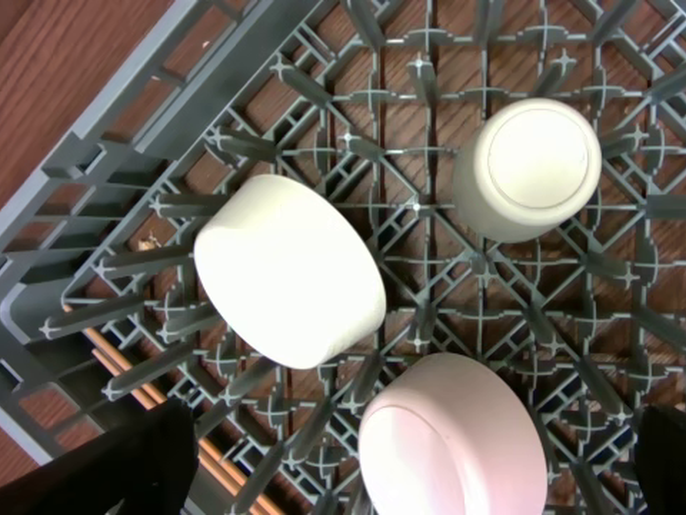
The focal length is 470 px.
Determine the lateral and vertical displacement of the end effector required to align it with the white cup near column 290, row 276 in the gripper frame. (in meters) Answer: The gripper should go 0.063 meters to the left and 0.036 meters down.
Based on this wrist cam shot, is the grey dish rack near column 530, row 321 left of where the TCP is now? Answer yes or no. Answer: no
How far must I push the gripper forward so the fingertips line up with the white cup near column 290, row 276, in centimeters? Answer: 13.6 centimeters or so.
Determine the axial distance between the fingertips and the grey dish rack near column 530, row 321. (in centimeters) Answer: Something like 19.8 centimeters.
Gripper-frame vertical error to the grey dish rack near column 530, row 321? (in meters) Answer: Shift 0.101 meters down.
